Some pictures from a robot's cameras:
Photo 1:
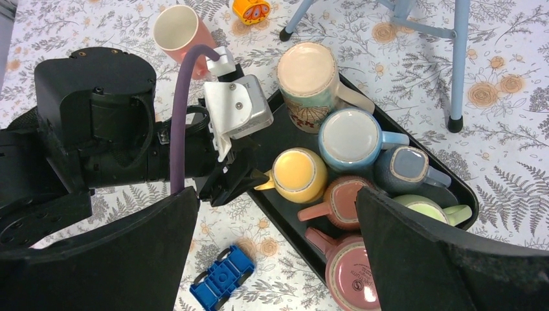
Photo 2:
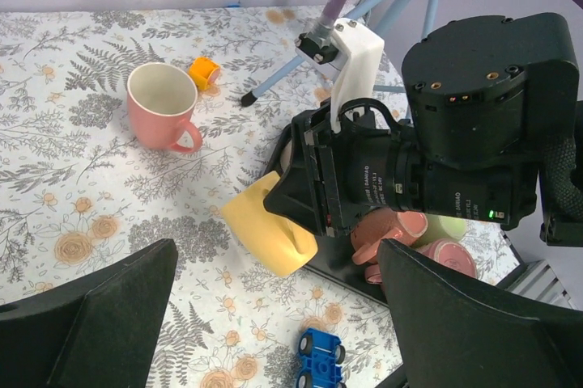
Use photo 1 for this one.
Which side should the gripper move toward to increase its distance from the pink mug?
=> Right
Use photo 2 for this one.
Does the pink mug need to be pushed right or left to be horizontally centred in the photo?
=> Right
